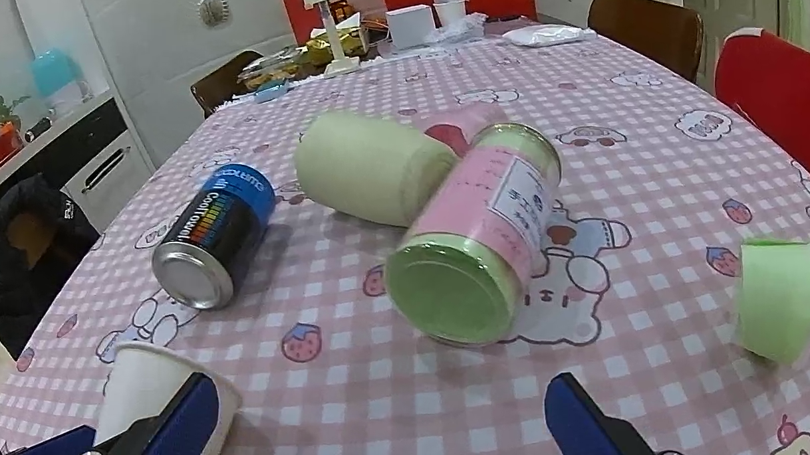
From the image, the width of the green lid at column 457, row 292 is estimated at 6 cm.
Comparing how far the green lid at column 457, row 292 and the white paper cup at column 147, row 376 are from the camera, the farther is the green lid.
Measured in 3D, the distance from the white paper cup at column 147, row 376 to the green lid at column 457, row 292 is 14 cm.
